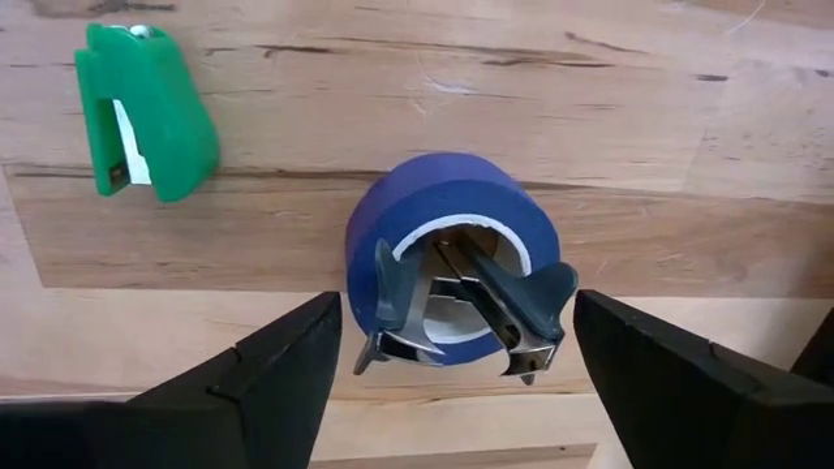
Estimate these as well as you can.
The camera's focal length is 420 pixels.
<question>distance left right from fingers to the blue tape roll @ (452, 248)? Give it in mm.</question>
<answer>For the blue tape roll @ (452, 248): 4mm left.</answer>
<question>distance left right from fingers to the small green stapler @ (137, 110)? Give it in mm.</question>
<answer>For the small green stapler @ (137, 110): 76mm left.</answer>
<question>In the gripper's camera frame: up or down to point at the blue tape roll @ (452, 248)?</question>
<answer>Shift up.</answer>
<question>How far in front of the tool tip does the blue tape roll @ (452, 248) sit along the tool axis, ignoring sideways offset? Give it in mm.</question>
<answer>That'd be 12mm.</answer>
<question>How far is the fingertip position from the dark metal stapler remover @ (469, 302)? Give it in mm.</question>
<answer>My estimate: 4mm.</answer>
